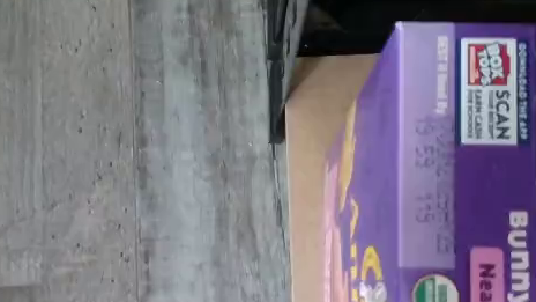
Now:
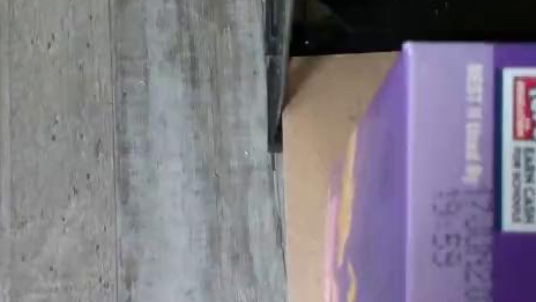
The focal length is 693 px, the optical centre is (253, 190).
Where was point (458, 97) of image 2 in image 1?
[431, 57]
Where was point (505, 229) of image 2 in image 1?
[463, 142]
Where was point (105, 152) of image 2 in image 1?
[126, 143]
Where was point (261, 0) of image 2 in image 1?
[263, 12]
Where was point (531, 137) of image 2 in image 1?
[480, 83]
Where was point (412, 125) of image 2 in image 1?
[402, 76]
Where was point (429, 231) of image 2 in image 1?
[413, 145]
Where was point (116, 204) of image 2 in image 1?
[135, 188]
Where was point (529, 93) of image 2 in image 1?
[478, 54]
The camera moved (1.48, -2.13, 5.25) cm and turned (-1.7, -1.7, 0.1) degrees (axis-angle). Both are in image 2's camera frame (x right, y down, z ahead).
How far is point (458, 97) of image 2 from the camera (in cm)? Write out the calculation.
Same point in image 1: (431, 57)
Lens distortion: small
Without the rotation = (431, 57) rotated by (1.7, 1.7, -0.1) degrees = (454, 34)
Disparity in y = 34 - 97 = -63 px
Pixels from centre = 34 - 190 = -156 px
Depth = (focal length × move down - pixels from centre × move ahead) / disparity = (693 × (-2.13) - (-156) × 5.25) / (-63) = (-1476.09 - (-819)) / (-63) = -657.09 / (-63) = 10.4 cm
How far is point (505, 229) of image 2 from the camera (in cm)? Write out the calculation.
Same point in image 1: (463, 142)
Lens distortion: small
Without the rotation = (463, 142) rotated by (1.7, 1.7, -0.1) degrees = (486, 120)
Disparity in y = 120 - 229 = -109 px
Pixels from centre = 120 - 190 = -70 px
Depth = (focal length × move down - pixels from centre × move ahead) / disparity = (693 × (-2.13) - (-70) × 5.25) / (-109) = (-1476.09 - (-367.5)) / (-109) = -1108.59 / (-109) = 10.2 cm
